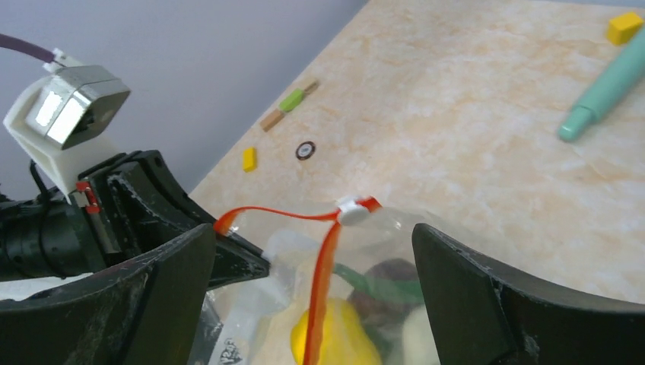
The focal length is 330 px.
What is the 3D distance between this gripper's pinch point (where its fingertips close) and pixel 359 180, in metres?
0.360

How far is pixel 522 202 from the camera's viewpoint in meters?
0.378

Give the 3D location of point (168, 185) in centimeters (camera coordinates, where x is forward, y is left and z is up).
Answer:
(23.4, 11.0, 0.0)

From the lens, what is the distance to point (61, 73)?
0.557ft

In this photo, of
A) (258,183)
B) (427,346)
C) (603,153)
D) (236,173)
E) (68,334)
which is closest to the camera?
(68,334)

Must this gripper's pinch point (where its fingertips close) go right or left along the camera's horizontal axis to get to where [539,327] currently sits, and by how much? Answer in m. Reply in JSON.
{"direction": "right", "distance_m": 0.047}

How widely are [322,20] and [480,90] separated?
17.31 inches

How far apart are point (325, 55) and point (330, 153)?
0.279 m

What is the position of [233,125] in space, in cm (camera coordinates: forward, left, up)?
(75.0, 20.5, 13.6)

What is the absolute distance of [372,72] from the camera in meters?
0.617

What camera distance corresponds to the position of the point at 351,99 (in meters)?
0.606

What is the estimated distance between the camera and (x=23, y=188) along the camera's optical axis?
1.871ft

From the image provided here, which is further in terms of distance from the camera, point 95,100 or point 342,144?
point 342,144

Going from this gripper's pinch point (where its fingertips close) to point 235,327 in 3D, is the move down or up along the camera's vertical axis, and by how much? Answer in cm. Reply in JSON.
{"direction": "down", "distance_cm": 9.3}

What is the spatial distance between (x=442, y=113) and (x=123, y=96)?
16.80 inches

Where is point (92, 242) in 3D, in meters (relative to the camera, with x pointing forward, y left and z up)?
(0.198, 0.140, -0.035)

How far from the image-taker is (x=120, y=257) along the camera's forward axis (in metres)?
0.211

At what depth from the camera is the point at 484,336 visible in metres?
0.085

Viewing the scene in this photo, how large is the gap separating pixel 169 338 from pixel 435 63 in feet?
1.868

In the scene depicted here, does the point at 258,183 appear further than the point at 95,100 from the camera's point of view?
Yes

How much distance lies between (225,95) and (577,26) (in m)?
0.625

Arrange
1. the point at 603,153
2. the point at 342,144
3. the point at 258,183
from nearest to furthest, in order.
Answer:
the point at 603,153 < the point at 342,144 < the point at 258,183

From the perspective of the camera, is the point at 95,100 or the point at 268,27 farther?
the point at 268,27

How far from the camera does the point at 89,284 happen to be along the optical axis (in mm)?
80

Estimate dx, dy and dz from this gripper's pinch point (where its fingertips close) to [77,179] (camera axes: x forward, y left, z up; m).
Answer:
(0.043, 0.140, 0.024)

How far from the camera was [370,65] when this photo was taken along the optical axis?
0.630 metres

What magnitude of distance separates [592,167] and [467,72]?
0.229 m
